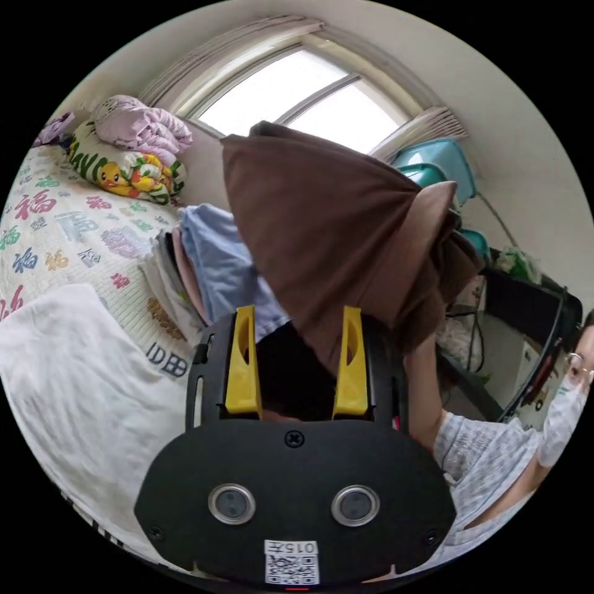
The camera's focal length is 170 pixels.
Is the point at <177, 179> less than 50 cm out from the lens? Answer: nope
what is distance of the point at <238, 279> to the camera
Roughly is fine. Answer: 48 cm
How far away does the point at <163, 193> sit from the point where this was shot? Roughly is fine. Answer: 94 cm
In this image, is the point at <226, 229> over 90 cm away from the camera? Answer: nope
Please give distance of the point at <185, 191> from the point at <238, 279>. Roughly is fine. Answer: 148 cm
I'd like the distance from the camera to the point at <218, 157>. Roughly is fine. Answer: 113 cm
